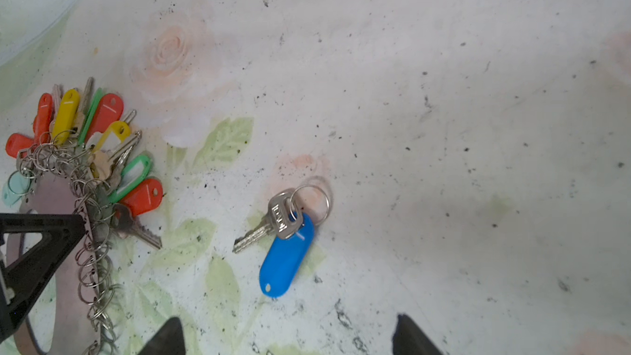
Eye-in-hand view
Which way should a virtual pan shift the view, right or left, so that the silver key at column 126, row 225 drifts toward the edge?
right
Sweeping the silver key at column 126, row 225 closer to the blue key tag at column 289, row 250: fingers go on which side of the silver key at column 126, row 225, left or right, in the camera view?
left
